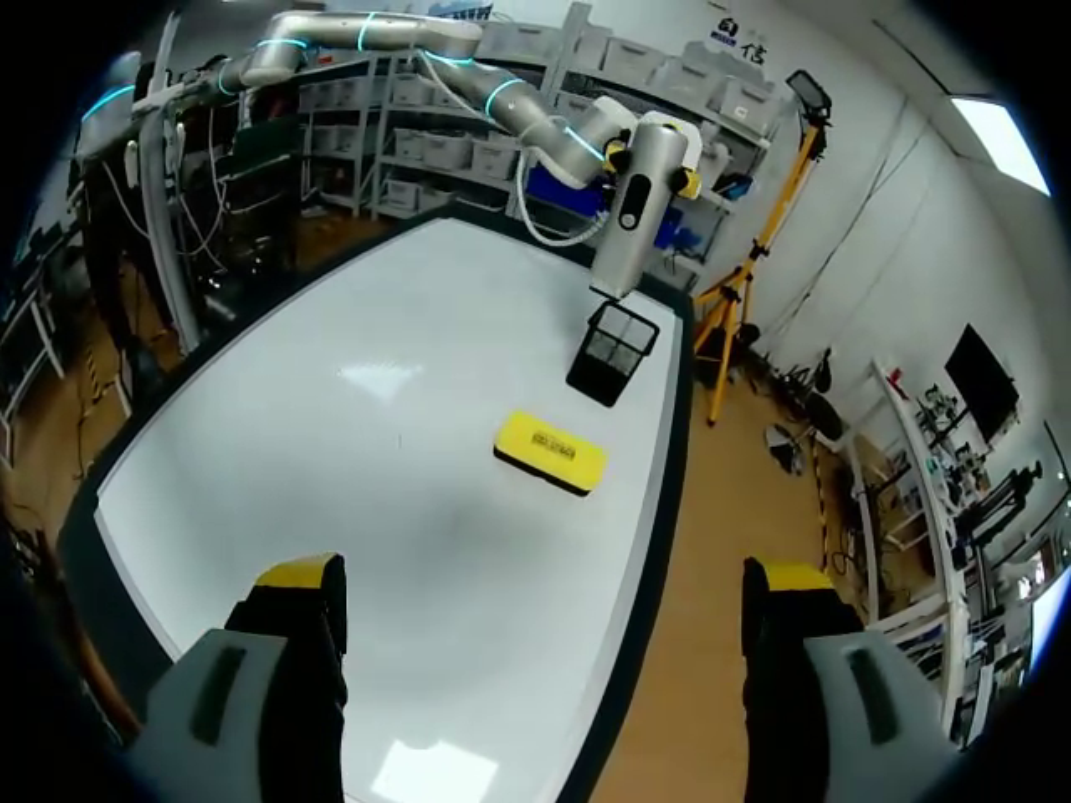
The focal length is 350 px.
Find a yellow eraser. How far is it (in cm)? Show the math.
Pixel: (529, 444)
Edges: (501, 430), (599, 476)
Span in the image = sqrt((599 - 501)^2 + (476 - 430)^2) = 108 px
Actual span: about 10.7 cm
Depth = focal length * actual span / span in the image = 350 * 10.7 / 108 = 34.7 cm
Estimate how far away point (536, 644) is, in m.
0.246
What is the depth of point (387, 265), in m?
0.531
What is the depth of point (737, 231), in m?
1.818
